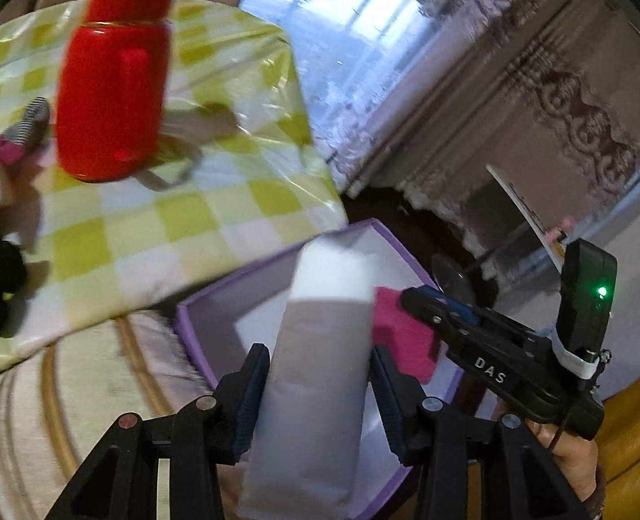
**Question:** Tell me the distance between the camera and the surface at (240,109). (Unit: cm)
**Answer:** Approximately 37 cm.

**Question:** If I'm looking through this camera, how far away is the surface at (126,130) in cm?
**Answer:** Approximately 19 cm.

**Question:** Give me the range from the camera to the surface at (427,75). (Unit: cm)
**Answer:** Approximately 85 cm.

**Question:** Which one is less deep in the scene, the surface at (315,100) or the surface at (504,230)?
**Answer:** The surface at (315,100).

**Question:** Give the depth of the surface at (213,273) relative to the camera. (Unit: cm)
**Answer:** Approximately 24 cm.

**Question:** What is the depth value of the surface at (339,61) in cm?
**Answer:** Approximately 88 cm.

